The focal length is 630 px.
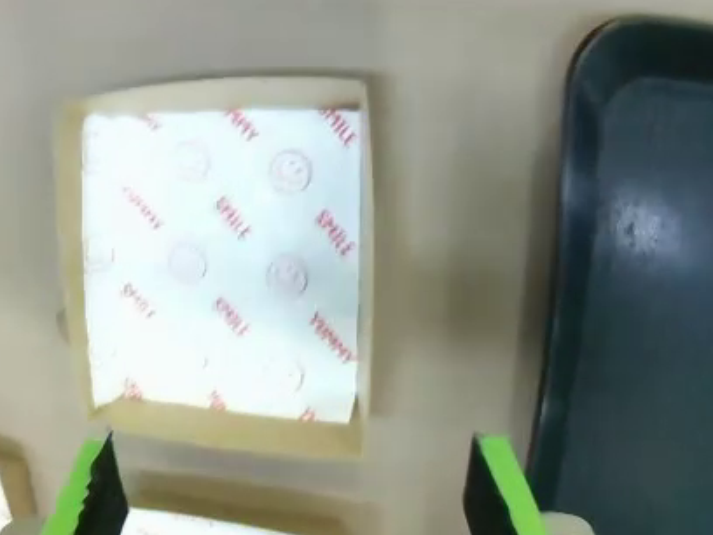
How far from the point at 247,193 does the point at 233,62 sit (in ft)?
0.18

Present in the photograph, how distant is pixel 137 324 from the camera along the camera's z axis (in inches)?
11.18

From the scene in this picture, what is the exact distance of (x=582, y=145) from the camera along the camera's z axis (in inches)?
8.43

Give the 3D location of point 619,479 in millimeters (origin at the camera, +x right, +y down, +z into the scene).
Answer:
(118, 92, 254)

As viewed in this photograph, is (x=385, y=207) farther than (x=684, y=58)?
Yes

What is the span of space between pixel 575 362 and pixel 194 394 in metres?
0.17

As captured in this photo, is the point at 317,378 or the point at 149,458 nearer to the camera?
the point at 317,378

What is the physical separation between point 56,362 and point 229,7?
0.647ft

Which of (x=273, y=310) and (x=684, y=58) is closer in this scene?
(x=684, y=58)

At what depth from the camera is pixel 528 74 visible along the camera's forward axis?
0.765 feet

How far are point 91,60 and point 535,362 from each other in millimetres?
238

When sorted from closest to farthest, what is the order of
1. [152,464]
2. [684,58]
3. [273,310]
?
[684,58] < [273,310] < [152,464]

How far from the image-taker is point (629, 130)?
0.23 m

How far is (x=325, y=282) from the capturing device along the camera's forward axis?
0.870 ft

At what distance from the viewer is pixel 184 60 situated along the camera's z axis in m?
0.26

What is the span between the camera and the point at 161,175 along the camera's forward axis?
26.8cm

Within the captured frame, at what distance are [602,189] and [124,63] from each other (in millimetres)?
209

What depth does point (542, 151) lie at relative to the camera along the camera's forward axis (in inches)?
9.39

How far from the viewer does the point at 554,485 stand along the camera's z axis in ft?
0.85

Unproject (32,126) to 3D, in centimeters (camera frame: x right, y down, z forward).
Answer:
(-15.7, -7.0, 27.6)

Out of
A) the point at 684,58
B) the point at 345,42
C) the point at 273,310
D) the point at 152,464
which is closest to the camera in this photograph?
the point at 684,58

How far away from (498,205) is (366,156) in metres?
0.06

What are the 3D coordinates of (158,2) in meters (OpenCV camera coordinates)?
(-0.085, -0.117, 0.252)
